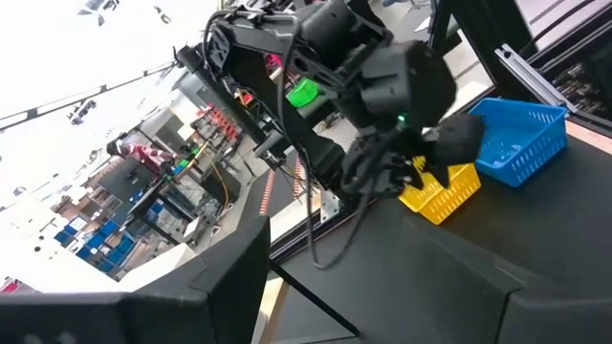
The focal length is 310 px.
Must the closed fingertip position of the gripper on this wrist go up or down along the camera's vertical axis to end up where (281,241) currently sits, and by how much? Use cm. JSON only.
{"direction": "down", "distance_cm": 14.3}

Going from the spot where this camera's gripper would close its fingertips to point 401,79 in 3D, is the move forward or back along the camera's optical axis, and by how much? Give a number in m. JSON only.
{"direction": "forward", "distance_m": 0.152}

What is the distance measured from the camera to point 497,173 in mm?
408

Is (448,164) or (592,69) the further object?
(592,69)

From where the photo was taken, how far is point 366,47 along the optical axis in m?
0.287

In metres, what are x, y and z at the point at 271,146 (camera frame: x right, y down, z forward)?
(-0.125, -0.094, 1.037)

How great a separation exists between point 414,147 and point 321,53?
5.94 inches

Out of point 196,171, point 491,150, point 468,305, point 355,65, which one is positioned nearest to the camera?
point 468,305

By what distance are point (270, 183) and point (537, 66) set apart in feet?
11.126

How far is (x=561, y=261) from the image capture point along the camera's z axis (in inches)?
12.25

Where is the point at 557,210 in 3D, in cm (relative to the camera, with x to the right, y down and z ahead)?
(28.5, 4.1, 35.2)

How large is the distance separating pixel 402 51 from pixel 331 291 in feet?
1.329

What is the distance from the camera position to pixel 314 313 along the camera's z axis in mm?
515

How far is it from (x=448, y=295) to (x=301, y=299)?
52.7 centimetres

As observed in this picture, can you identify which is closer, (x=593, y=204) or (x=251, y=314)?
(x=251, y=314)

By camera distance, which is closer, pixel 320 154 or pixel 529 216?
pixel 529 216

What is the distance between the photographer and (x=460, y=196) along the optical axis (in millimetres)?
453

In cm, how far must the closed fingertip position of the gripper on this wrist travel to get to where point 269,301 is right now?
29.0

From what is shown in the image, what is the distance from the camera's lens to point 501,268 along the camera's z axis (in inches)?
2.65

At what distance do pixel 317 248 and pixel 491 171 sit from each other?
1.171ft

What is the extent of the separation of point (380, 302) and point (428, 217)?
0.466 ft

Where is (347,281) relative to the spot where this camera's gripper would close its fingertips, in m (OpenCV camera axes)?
(0.054, 0.158, 0.404)

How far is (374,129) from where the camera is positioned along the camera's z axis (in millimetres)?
347

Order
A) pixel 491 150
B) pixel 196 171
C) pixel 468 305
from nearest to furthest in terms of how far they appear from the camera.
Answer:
pixel 468 305 < pixel 491 150 < pixel 196 171

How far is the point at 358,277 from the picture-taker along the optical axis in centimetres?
50.4

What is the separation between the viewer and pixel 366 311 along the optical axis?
44.2cm

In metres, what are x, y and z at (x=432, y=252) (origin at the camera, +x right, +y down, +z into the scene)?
(0.034, 0.021, 0.084)
